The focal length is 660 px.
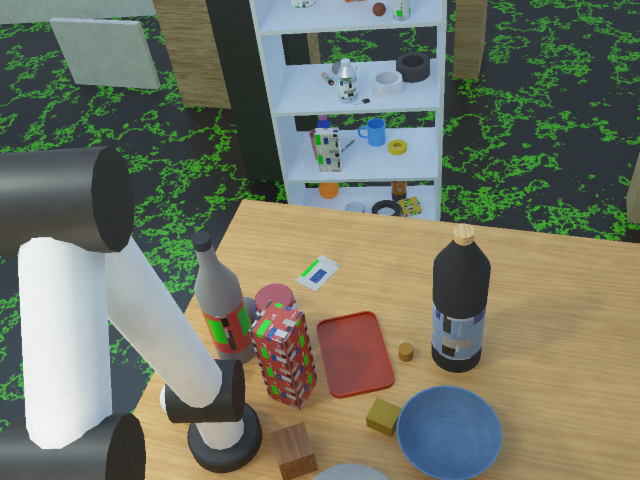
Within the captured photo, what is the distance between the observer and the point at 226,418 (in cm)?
98.2

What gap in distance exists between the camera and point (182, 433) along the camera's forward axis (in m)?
1.143

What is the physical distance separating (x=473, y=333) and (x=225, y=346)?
1.421 ft

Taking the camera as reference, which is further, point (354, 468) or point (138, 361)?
point (138, 361)

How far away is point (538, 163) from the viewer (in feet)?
9.168

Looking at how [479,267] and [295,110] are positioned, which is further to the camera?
[295,110]

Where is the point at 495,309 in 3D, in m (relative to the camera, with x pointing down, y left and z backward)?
(0.132, -0.332, -1.256)

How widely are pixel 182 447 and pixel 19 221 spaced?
2.253 ft

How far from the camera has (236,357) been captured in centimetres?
121.0

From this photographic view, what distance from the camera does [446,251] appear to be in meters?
1.010

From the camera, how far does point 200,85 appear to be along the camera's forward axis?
10.713ft

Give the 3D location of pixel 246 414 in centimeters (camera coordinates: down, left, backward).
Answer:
(29.3, 12.4, -111.6)

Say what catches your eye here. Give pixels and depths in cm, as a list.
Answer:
- cylinder (405,352): 118.1 cm
- bowl (449,433): 108.7 cm

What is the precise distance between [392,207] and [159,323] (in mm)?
1991

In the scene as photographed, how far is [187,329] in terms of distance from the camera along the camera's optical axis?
32.28 inches

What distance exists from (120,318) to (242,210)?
833 millimetres

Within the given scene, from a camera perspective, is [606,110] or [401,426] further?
[606,110]

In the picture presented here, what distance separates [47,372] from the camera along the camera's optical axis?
55.4cm
